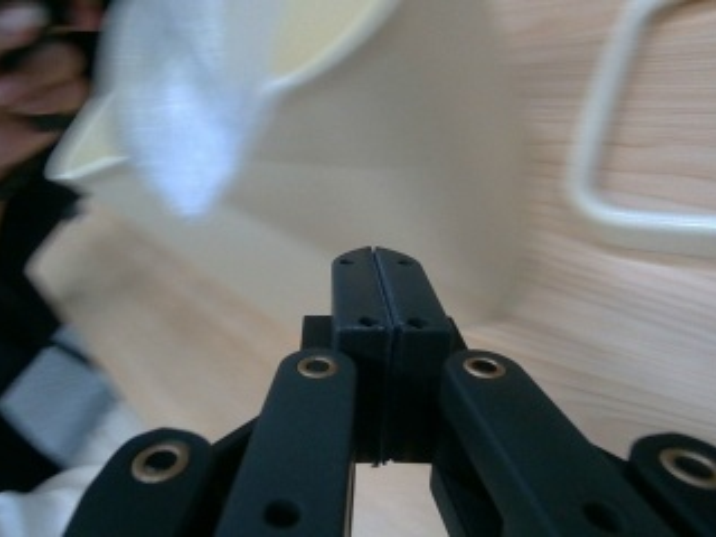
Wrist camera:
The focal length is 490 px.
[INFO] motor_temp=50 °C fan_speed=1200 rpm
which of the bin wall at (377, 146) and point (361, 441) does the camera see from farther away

the bin wall at (377, 146)

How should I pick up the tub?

Grip it by its rim and keep it upright so that anything inside doesn't fall out.

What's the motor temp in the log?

50 °C

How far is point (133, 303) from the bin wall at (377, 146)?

about 316 millimetres

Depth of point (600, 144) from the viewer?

about 243 millimetres

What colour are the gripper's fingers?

The gripper's fingers are black.

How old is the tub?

I can't tell the tub's age from the photo.

